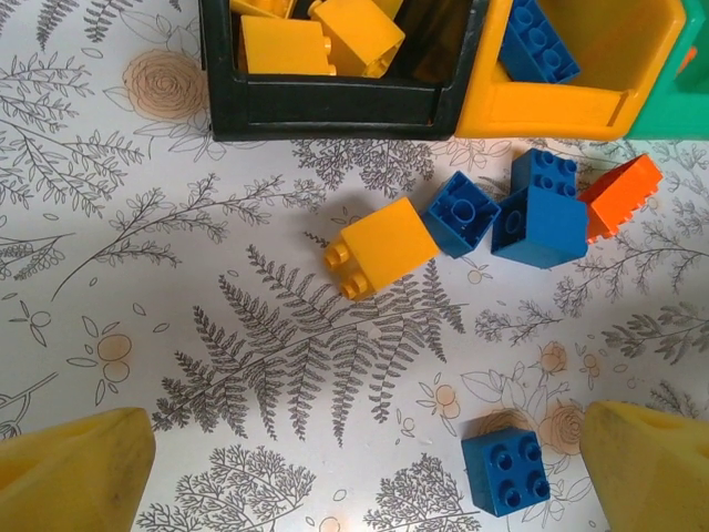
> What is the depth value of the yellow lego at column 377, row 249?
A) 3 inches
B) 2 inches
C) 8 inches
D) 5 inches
C) 8 inches
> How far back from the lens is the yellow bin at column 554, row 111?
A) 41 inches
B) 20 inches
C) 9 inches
C) 9 inches
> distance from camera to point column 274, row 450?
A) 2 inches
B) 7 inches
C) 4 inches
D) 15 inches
B) 7 inches
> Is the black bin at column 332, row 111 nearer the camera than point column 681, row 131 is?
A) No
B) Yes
B) Yes
